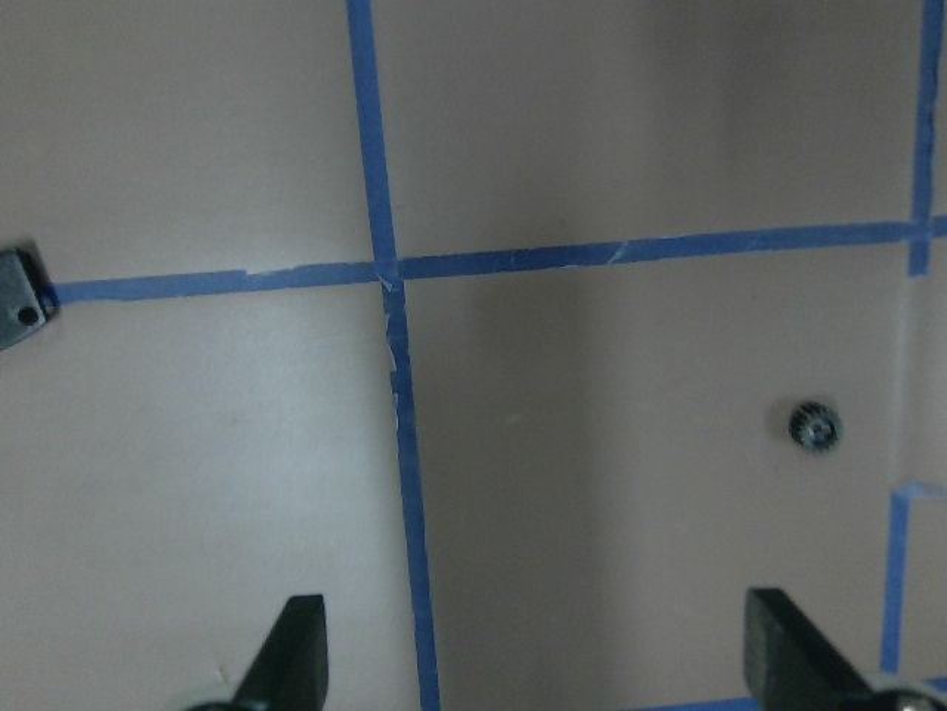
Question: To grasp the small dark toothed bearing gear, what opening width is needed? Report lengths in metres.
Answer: 0.026 meters

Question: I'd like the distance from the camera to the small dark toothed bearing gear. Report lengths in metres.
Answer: 0.328 meters

